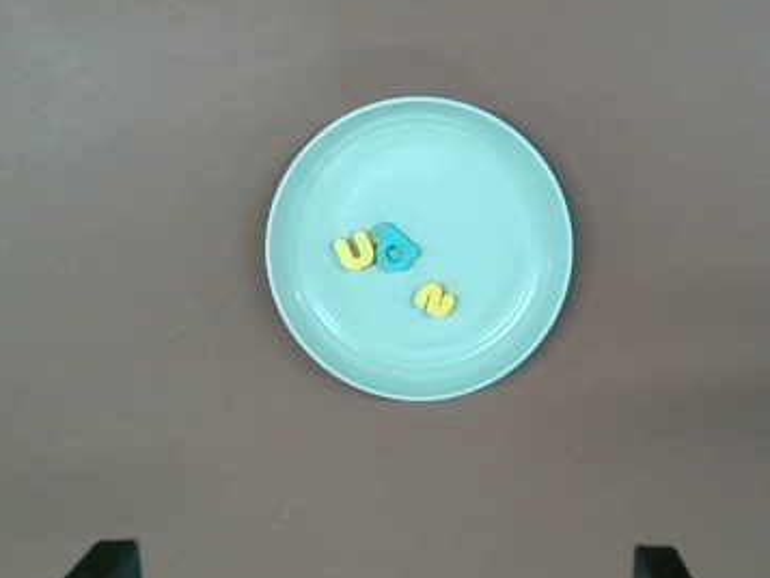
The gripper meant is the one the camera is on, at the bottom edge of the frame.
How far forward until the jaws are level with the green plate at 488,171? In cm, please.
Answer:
39 cm
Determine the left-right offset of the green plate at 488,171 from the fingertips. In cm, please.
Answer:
right: 4 cm
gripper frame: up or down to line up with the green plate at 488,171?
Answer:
up
